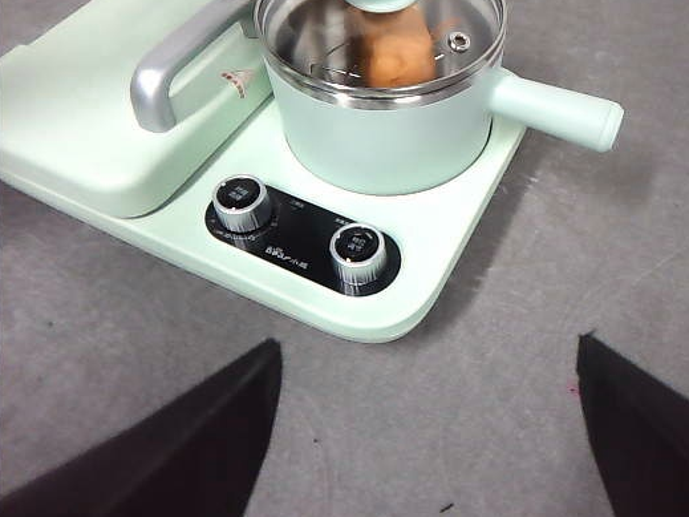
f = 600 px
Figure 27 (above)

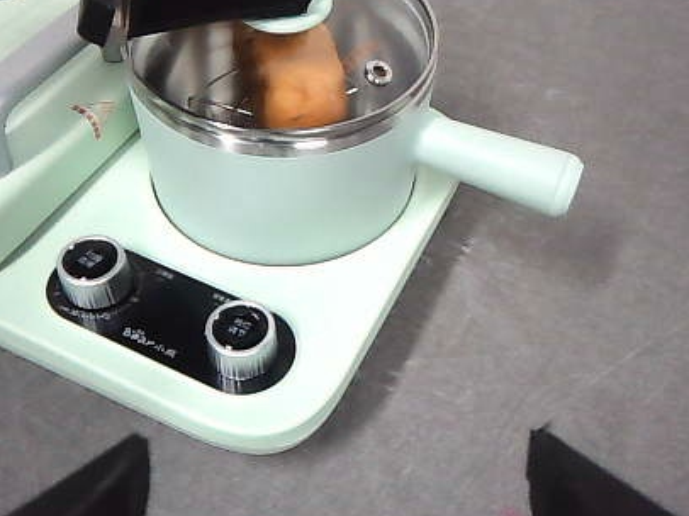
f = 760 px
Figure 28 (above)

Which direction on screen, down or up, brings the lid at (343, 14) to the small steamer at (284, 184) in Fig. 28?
down
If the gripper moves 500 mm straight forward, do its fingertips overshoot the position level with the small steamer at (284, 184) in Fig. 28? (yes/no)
yes
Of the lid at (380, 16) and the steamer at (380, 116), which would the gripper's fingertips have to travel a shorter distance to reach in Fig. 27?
the steamer
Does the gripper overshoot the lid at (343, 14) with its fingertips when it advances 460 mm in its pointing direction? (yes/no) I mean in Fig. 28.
yes
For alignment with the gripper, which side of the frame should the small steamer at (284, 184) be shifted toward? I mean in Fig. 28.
right
